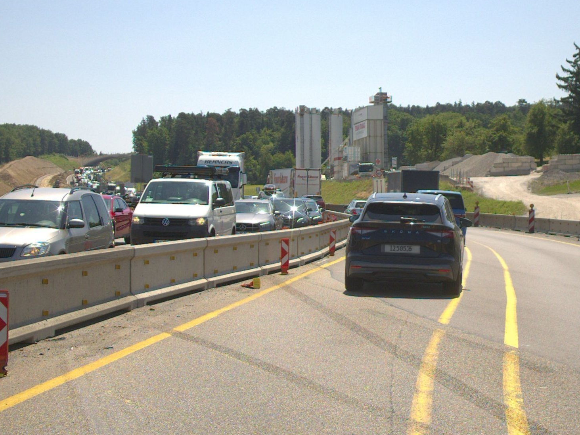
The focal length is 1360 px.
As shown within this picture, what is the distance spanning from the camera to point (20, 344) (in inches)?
432

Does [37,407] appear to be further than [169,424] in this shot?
Yes

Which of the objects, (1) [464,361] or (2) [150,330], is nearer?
(1) [464,361]

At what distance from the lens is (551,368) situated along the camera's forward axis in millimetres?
12017

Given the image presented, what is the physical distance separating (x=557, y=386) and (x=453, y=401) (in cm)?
126

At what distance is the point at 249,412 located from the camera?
9.37 metres

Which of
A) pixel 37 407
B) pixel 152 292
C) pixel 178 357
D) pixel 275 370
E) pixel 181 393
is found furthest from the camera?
pixel 152 292

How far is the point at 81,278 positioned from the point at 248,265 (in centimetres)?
849

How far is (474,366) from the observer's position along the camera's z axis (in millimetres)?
12167

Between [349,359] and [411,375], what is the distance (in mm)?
1236

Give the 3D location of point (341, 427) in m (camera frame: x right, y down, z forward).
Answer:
(0.33, 1.36, 8.88)

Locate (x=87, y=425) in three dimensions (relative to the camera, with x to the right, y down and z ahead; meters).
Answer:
(-1.31, 1.34, 8.85)

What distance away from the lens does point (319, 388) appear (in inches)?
418

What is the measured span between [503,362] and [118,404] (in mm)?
4230

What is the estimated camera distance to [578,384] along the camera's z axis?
11140 millimetres

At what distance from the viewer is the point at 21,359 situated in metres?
11.1

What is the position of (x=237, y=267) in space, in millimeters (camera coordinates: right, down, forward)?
(-892, 846, 23194)

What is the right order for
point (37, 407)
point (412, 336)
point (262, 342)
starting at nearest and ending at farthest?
point (37, 407) < point (262, 342) < point (412, 336)

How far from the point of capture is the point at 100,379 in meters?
10.9

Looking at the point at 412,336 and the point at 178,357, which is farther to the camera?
the point at 412,336

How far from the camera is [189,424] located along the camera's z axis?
8935mm

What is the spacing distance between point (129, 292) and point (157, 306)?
1.18 metres

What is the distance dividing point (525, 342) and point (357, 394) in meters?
4.26
